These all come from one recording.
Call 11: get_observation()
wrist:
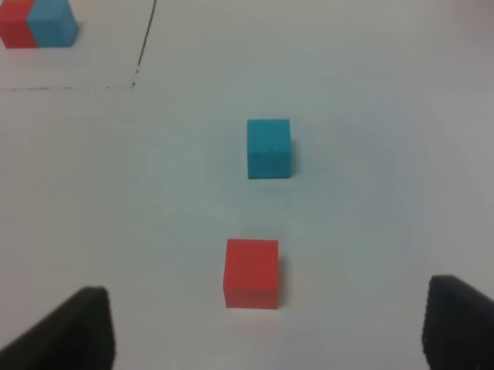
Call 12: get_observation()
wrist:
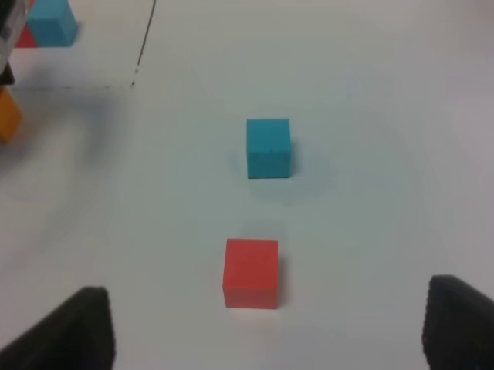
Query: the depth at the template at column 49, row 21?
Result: 51.5 cm
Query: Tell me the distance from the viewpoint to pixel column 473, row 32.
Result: 54.4 cm
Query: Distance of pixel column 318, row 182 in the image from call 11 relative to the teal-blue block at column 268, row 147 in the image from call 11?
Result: 5.8 cm
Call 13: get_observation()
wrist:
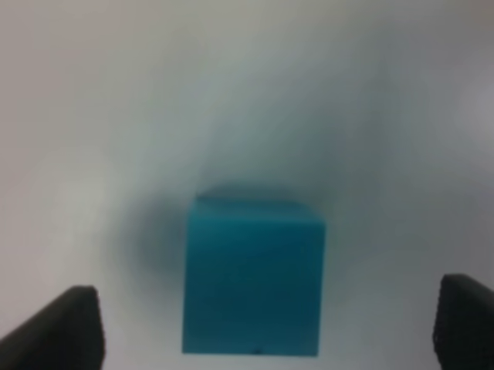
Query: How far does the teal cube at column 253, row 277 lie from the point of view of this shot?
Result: 12.4 cm
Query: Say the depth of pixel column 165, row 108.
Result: 14.4 cm
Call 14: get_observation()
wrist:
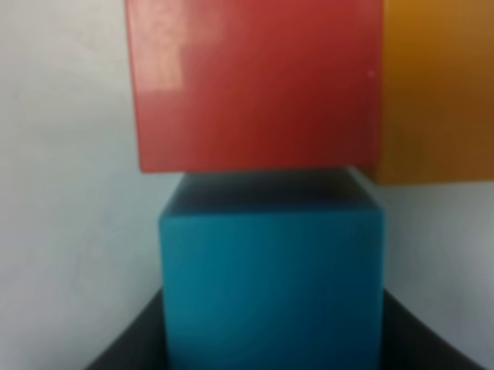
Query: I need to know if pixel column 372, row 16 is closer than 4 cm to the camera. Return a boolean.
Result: false
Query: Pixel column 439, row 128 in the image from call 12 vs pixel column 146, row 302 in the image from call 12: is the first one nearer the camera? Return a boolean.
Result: false
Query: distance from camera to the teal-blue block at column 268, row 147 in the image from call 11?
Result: 39.5 cm
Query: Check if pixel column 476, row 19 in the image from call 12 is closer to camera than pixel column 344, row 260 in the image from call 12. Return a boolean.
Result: false
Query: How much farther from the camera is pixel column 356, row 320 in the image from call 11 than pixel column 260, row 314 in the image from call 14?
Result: 25.0 cm
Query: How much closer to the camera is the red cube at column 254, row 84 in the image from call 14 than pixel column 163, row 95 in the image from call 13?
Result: 6.8 cm
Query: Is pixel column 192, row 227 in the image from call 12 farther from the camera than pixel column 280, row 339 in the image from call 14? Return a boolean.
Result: true
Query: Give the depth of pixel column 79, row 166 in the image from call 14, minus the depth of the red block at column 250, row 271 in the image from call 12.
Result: -21.4 cm
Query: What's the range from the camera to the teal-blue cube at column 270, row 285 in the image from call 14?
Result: 8.4 cm
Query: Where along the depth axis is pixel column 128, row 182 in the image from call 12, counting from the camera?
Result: 41.9 cm
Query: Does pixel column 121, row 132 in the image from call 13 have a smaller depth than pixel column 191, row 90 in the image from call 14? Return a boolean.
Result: false
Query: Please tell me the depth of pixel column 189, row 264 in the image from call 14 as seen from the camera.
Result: 8.3 cm
